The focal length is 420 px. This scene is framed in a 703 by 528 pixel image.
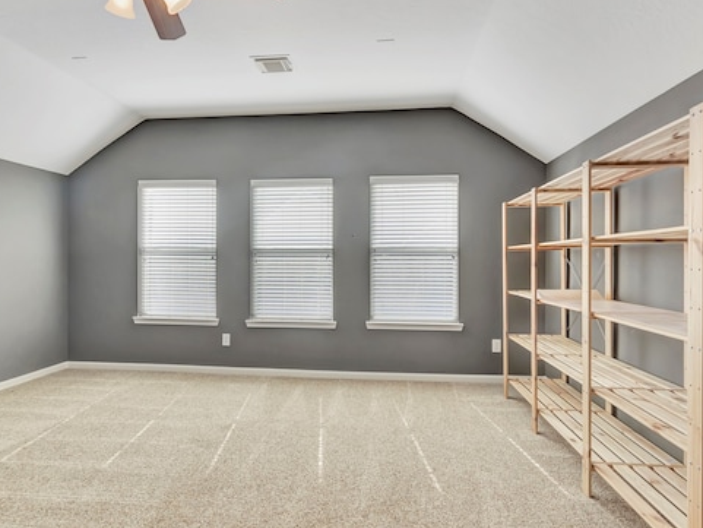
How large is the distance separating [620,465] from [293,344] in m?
2.98

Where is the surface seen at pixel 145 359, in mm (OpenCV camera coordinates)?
(-2252, 1036, 4540)

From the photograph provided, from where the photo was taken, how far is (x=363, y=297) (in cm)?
430

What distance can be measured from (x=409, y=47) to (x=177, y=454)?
319cm

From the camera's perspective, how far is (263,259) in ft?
14.5

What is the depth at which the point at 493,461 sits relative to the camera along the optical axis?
261 cm

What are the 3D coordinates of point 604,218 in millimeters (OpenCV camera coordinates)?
(1841, -331, 3114)

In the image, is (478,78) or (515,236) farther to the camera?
(515,236)

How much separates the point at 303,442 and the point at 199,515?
92 centimetres

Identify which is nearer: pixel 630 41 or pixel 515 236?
pixel 630 41

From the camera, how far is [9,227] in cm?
398

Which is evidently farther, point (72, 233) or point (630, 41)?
point (72, 233)

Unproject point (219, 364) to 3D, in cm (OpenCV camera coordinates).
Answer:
(-140, 107, 445)

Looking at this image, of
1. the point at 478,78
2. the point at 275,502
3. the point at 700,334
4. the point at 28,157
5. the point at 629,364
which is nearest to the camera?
the point at 700,334

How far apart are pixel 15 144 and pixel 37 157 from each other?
1.09 feet

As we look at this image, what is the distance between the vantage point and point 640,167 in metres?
2.18

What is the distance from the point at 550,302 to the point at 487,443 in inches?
40.9

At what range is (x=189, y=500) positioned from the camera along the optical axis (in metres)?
2.15

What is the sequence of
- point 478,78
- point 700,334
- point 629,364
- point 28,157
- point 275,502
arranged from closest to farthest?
point 700,334 < point 275,502 < point 629,364 < point 478,78 < point 28,157

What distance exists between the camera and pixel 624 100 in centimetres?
264

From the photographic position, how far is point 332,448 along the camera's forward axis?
278cm

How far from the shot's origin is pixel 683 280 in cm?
229

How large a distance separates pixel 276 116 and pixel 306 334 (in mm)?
2294
